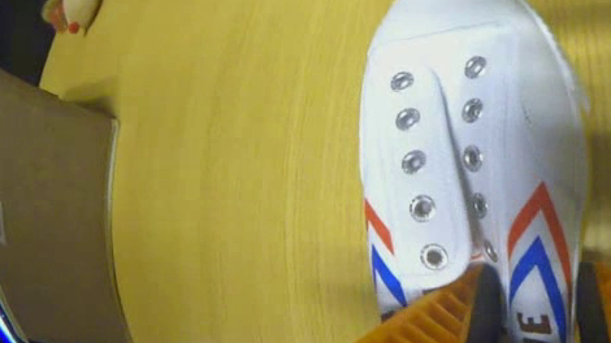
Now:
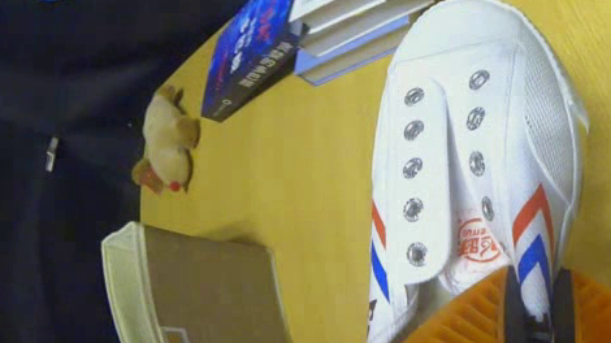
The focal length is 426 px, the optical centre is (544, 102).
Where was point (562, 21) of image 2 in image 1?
out of view
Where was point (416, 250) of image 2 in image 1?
moved
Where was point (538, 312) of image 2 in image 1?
on the gripper
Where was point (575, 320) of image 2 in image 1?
on the gripper
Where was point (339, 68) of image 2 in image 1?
out of view
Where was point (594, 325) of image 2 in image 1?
on the gripper
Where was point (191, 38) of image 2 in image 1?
out of view
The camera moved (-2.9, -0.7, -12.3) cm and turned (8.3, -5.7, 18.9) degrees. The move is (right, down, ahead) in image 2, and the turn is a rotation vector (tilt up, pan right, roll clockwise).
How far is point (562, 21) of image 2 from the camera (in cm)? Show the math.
In image 1: out of view, so can't triangulate
Estimated depth ≈ 37.6 cm
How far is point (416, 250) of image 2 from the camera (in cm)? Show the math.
In image 1: it moved, so can't triangulate
Estimated depth ≈ 13.0 cm
